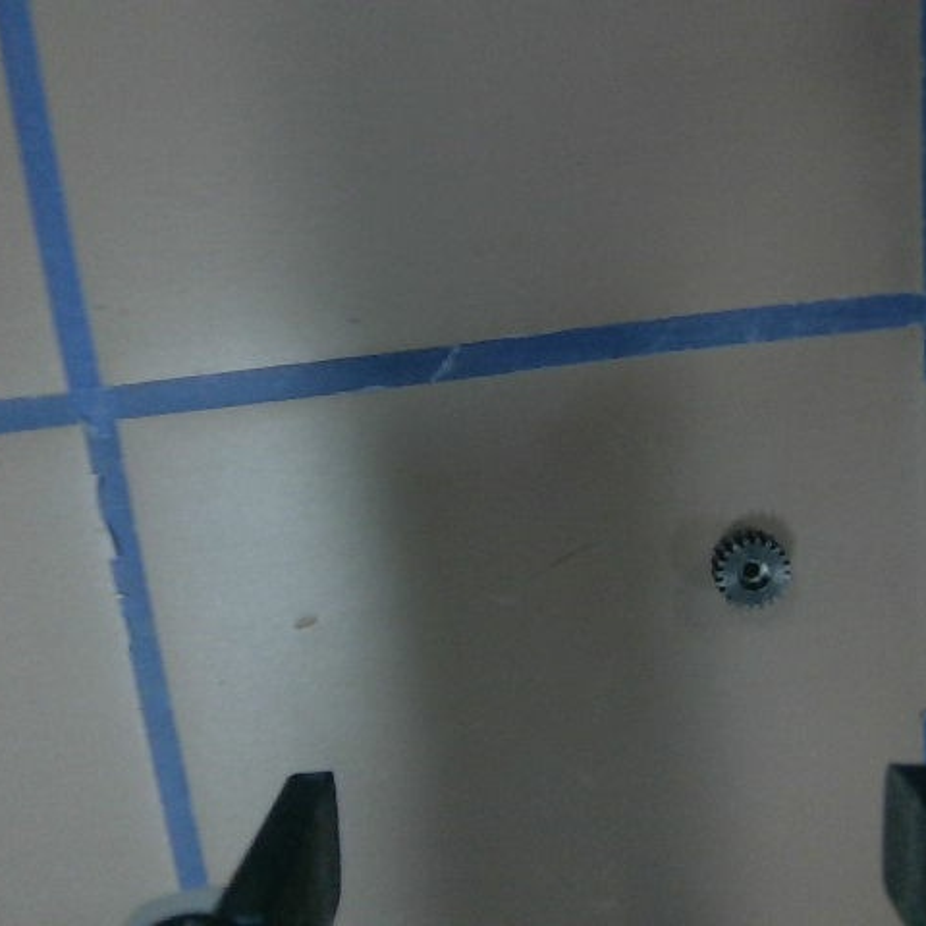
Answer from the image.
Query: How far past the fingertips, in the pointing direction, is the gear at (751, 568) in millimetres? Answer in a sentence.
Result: Projected onto the approach axis, the distance from the fingertips to the gear at (751, 568) comes to 107 mm.
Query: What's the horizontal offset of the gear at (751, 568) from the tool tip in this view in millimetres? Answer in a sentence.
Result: The side-to-side move that centers the gripper on the gear at (751, 568) is 51 mm to the right.
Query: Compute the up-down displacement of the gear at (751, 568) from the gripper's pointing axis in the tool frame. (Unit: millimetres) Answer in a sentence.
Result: On the wrist cam picture, the gear at (751, 568) is away from where the fingers aim, vertically, by 15 mm up.
